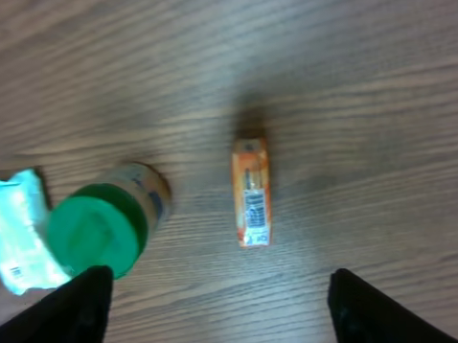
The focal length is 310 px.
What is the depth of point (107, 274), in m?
0.095
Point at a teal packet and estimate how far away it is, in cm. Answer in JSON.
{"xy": [5, 203], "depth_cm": 27.5}
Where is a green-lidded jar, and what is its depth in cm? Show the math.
Position in the image: (104, 222)
Endpoints: (84, 185), (138, 258)
Apparent span = sqrt((138 - 84)^2 + (258 - 185)^2) = 91 px
True span ≈ 6.1 cm
Depth = focal length * true span / apparent span = 310 * 6.1 / 91 = 20.8 cm
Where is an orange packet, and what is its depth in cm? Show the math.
Position in the image: (249, 155)
Endpoints: (234, 193), (269, 191)
Apparent span = sqrt((269 - 234)^2 + (193 - 191)^2) = 35 px
True span ≈ 2.5 cm
Depth = focal length * true span / apparent span = 310 * 2.5 / 35 = 22.1 cm
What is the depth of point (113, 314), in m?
0.331
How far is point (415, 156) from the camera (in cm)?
24.7
